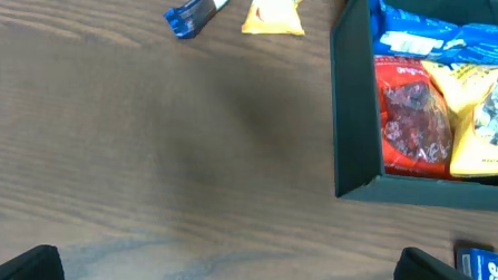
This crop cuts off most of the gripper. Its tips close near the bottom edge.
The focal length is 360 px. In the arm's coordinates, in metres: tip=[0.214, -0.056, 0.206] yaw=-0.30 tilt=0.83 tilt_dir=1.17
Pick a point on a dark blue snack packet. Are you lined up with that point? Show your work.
Dark blue snack packet: at (186, 17)
Where the gripper would land if lowered straight down: (195, 274)
Offset right in the image ~ -0.018 m
Offset up in the image ~ 0.235 m
Image right, in the arm's axes = (cos(yaw), sin(yaw)) = (cos(-0.30), sin(-0.30)) = (0.955, -0.296)
Image up, in the arm's axes = (-sin(yaw), cos(yaw)) = (0.296, 0.955)
Move = offset right * image right + offset up * image up = -0.018 * (0.955, -0.296) + 0.235 * (0.296, 0.955) = (0.052, 0.230) m
Target = tip + move = (0.214, -0.056) + (0.052, 0.230) = (0.266, 0.174) m
Distance to move = sqrt(0.052**2 + 0.230**2) = 0.236 m
Lined up (within 0.02 m)? 0.236 >= 0.02, so no
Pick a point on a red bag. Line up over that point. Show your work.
Red bag: at (417, 136)
Where the gripper would land if lowered straight down: (195, 274)
Offset right in the image ~ 0.186 m
Offset up in the image ~ 0.113 m
Image right, in the arm's axes = (cos(yaw), sin(yaw)) = (cos(-0.30), sin(-0.30)) = (0.955, -0.296)
Image up, in the arm's axes = (-sin(yaw), cos(yaw)) = (0.296, 0.955)
Move = offset right * image right + offset up * image up = 0.186 * (0.955, -0.296) + 0.113 * (0.296, 0.955) = (0.211, 0.053) m
Target = tip + move = (0.214, -0.056) + (0.211, 0.053) = (0.425, -0.003) m
Distance to move = sqrt(0.211**2 + 0.053**2) = 0.218 m
Lined up already (within 0.02 m)? 0.218 >= 0.02, so no
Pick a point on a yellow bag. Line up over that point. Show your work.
Yellow bag: at (273, 19)
Where the gripper would land if lowered straight down: (195, 274)
Offset right in the image ~ 0.069 m
Offset up in the image ~ 0.241 m
Image right, in the arm's axes = (cos(yaw), sin(yaw)) = (cos(-0.30), sin(-0.30)) = (0.955, -0.296)
Image up, in the arm's axes = (-sin(yaw), cos(yaw)) = (0.296, 0.955)
Move = offset right * image right + offset up * image up = 0.069 * (0.955, -0.296) + 0.241 * (0.296, 0.955) = (0.137, 0.210) m
Target = tip + move = (0.214, -0.056) + (0.137, 0.210) = (0.351, 0.154) m
Distance to move = sqrt(0.137**2 + 0.210**2) = 0.251 m
Lined up already (within 0.02 m)? 0.251 >= 0.02, so no
